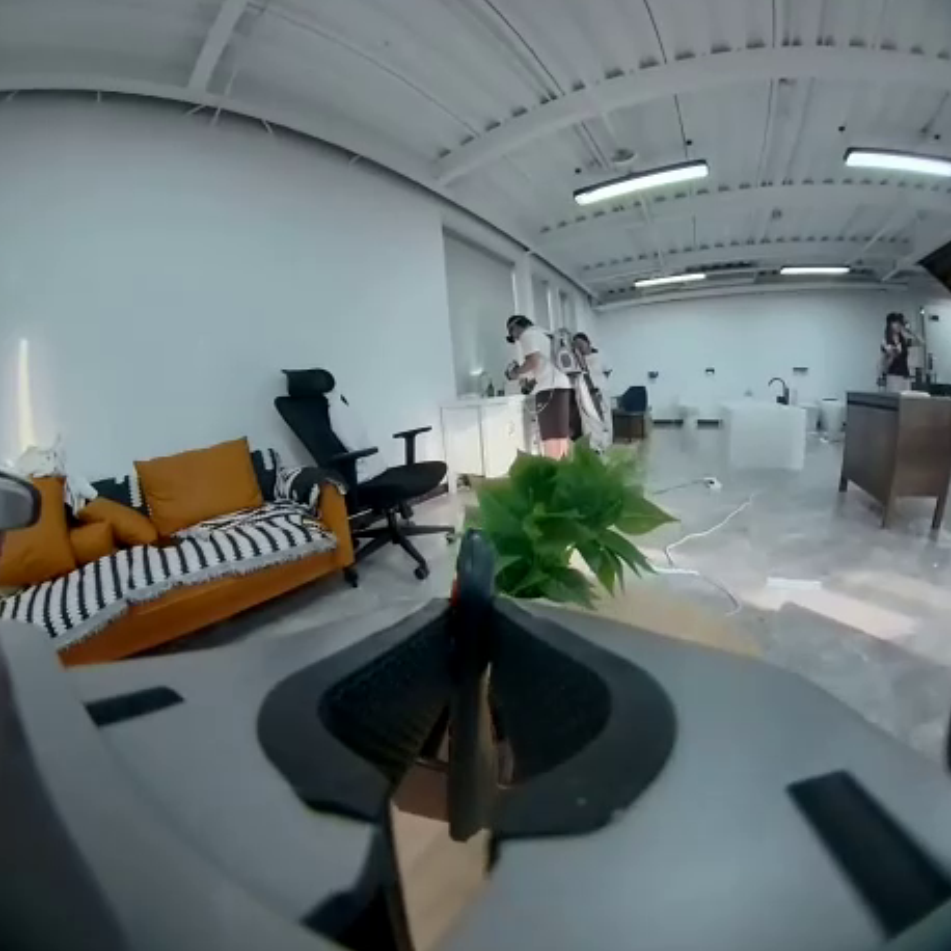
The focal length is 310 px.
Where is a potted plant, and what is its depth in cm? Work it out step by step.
Location: (551, 511)
Edge pixels: (522, 452), (608, 592)
Size in the image = √((608 - 522)² + (592 - 452)²) = 164 px
Actual size ≈ 16.6 cm
Depth = focal length × actual size / size in the image = 310 × 16.6 / 164 = 31.4 cm
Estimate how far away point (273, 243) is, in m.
1.459
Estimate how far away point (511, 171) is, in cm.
234.3
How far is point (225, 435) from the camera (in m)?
1.345
